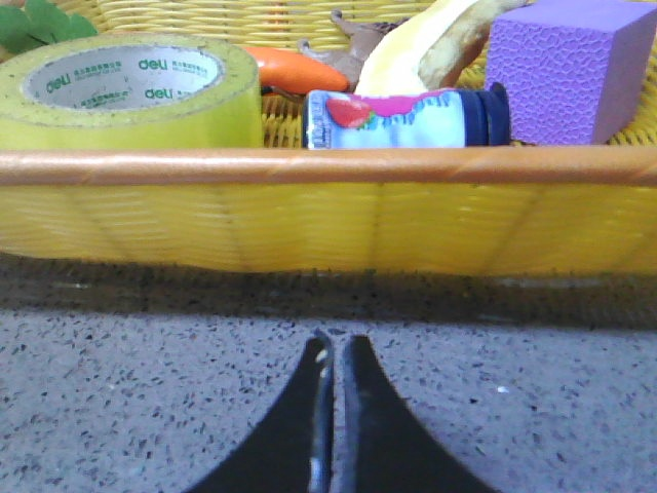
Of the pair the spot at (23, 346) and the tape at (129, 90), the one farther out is the tape at (129, 90).
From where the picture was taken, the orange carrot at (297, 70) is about 29 cm away.
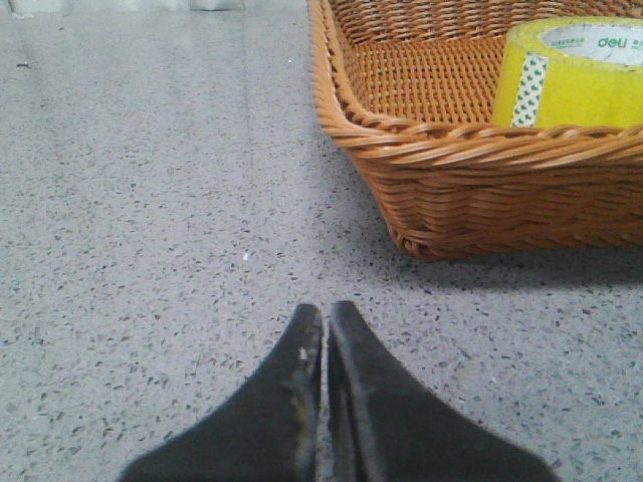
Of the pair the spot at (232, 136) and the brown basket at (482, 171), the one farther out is the spot at (232, 136).
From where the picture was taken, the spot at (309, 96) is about 36 cm away.
